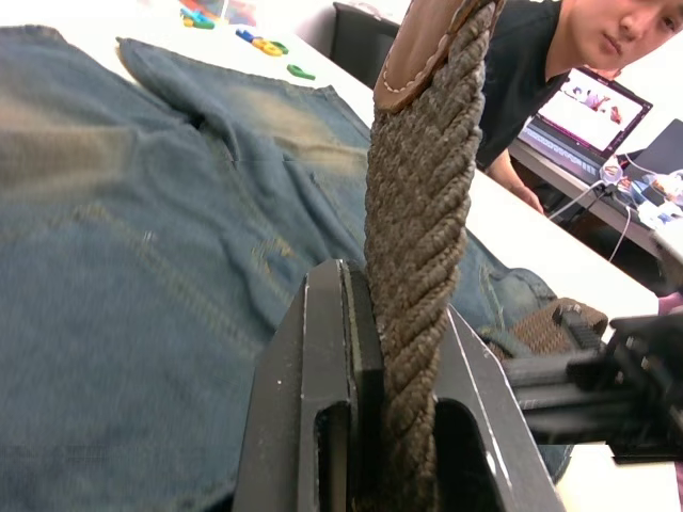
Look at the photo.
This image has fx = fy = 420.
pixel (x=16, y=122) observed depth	10.7 inches
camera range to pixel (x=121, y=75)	15.3 inches
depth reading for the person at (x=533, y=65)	33.3 inches
